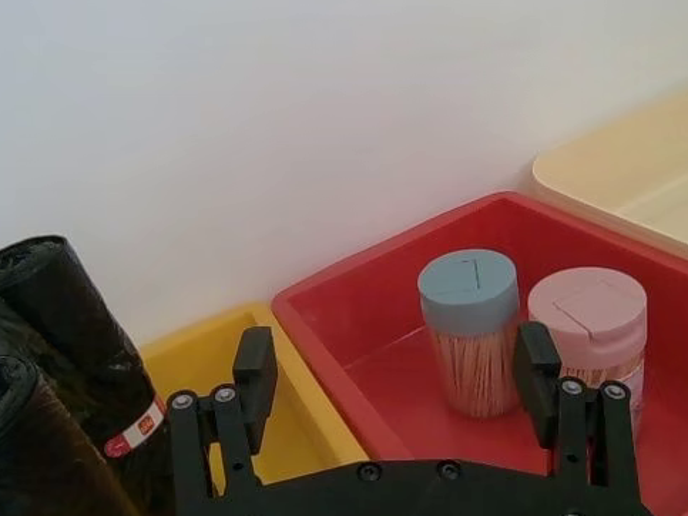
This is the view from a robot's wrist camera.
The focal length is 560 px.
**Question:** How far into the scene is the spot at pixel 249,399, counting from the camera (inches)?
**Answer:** Roughly 5.9 inches

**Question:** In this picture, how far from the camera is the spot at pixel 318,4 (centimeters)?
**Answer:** Roughly 31.7 centimeters

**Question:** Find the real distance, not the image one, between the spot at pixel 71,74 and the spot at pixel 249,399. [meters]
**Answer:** Roughly 0.201 meters

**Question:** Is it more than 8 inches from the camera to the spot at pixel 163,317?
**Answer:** Yep

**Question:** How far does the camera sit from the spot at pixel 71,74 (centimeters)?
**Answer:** Roughly 27.2 centimeters

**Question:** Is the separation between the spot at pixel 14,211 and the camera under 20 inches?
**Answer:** Yep

